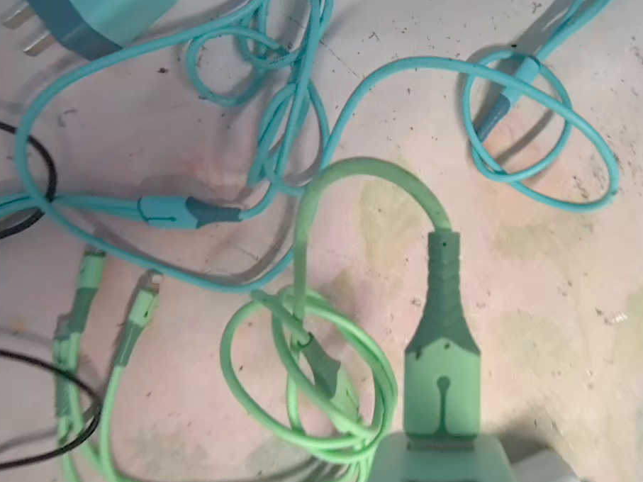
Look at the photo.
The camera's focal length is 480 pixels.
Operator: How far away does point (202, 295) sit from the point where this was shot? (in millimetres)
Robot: around 235 millimeters
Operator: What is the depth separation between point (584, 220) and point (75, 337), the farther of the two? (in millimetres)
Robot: around 31 millimeters
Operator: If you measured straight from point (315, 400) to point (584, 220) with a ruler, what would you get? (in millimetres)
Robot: around 149 millimeters
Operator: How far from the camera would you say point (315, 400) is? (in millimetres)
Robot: around 223 millimeters
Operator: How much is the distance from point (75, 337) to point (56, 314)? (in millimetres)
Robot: around 14 millimeters
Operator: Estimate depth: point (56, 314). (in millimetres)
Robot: around 245 millimeters
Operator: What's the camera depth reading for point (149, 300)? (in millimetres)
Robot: around 237 millimeters
